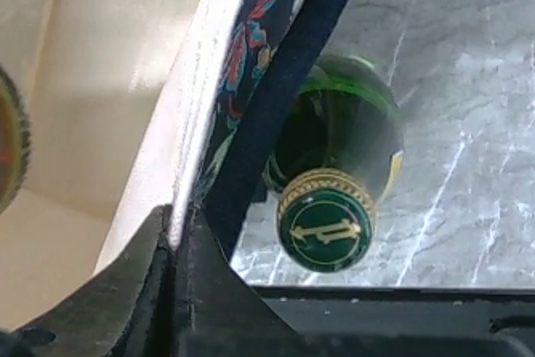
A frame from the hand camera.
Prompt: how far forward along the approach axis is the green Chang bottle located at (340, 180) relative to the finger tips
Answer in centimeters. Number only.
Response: 2.7

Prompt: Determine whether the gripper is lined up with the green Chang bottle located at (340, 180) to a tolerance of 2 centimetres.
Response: Nope

